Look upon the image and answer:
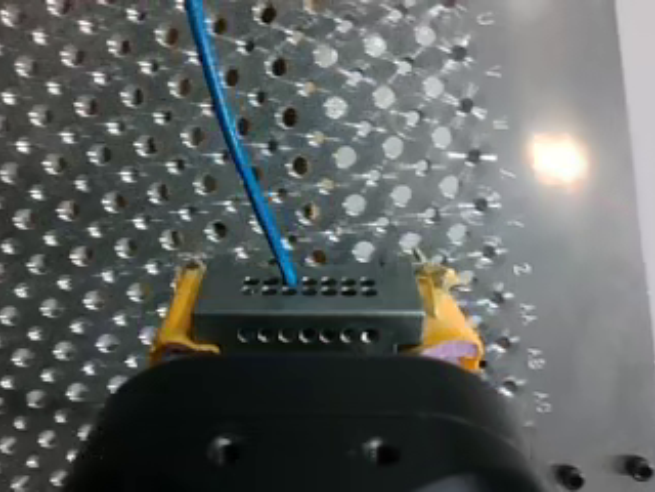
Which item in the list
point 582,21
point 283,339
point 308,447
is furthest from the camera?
point 582,21

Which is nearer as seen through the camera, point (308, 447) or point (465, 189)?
point (308, 447)

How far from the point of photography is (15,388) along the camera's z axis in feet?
0.927

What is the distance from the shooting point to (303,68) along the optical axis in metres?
0.262

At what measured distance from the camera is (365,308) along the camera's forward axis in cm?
11.1

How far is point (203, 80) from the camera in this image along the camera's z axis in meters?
0.260

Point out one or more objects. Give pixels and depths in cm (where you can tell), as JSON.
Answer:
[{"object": "black connector", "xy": [306, 320], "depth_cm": 10.9}, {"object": "blue cable", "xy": [238, 154]}]

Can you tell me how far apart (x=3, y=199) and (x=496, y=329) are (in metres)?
0.225

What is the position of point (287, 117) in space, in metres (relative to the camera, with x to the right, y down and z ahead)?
(-0.017, -0.055, 0.267)

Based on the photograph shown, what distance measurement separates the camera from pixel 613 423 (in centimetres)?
28.4

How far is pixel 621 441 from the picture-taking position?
0.936 ft

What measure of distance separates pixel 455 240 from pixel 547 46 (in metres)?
0.087

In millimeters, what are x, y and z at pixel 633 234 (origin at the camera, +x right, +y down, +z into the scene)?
(131, -5, 269)

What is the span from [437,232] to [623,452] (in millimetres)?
134

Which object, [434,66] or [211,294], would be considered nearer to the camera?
[211,294]

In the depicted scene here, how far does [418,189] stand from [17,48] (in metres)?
0.178

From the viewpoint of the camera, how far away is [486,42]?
25.6cm

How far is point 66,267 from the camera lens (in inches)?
10.70
